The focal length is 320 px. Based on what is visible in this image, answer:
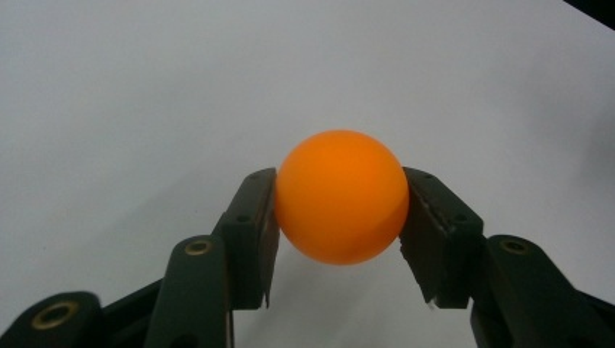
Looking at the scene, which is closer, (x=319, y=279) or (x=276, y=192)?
(x=276, y=192)

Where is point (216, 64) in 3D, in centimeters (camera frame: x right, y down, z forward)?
(-5.8, -7.0, 20.0)

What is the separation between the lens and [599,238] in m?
0.197

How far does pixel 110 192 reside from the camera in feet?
0.492

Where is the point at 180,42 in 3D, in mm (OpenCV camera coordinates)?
(-82, -85, 202)

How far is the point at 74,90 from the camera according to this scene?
17.1 centimetres

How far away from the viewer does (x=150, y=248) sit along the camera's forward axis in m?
0.142

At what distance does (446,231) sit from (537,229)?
167 millimetres

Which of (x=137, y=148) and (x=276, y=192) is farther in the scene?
(x=137, y=148)

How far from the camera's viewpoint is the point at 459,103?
0.229m

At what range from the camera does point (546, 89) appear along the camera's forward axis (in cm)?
25.9

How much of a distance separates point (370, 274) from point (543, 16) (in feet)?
1.104

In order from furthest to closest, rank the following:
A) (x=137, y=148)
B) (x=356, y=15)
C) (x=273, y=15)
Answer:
1. (x=356, y=15)
2. (x=273, y=15)
3. (x=137, y=148)

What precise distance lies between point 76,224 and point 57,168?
31 mm

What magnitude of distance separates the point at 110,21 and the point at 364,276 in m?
0.217

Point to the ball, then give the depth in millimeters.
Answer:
[341, 196], 68 millimeters

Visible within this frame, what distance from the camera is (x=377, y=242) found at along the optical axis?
0.248 feet

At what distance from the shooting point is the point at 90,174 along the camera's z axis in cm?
15.2
